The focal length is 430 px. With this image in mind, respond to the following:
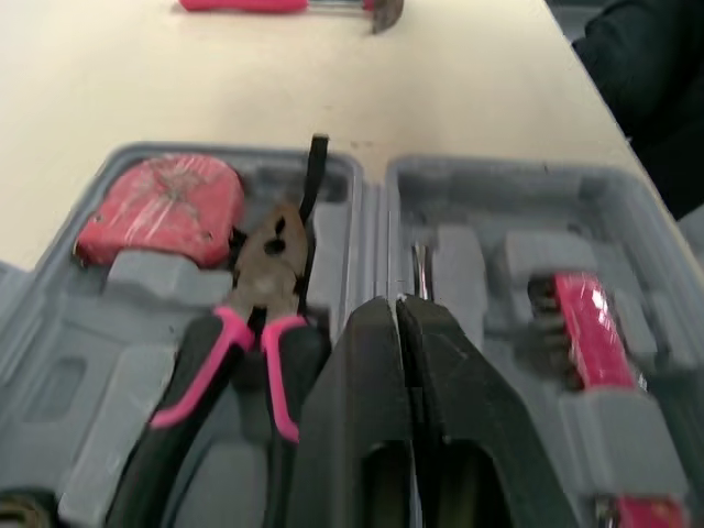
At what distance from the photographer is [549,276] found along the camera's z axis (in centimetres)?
16.1

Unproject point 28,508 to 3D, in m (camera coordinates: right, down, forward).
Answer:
(-0.086, 0.063, 0.113)

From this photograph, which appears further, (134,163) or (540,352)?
(134,163)

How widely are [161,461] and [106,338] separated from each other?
0.167ft

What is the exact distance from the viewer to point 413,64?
290 millimetres

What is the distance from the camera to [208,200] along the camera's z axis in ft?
0.592

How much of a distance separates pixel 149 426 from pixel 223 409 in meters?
0.023

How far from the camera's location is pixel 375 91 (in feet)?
0.880

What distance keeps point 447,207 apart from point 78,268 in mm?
152

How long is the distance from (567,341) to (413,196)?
8.9 cm

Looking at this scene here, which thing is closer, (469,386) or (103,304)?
(469,386)

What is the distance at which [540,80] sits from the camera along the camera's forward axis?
0.919 feet

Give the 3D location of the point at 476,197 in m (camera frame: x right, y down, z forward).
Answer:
(0.055, -0.032, 0.196)

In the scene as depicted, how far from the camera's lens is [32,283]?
0.154 metres

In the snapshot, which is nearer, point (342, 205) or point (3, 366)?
point (3, 366)

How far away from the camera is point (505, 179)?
194 mm

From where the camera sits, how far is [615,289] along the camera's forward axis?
0.161 metres

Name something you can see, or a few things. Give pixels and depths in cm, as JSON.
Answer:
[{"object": "red tape measure", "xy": [164, 208], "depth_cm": 17.5}]
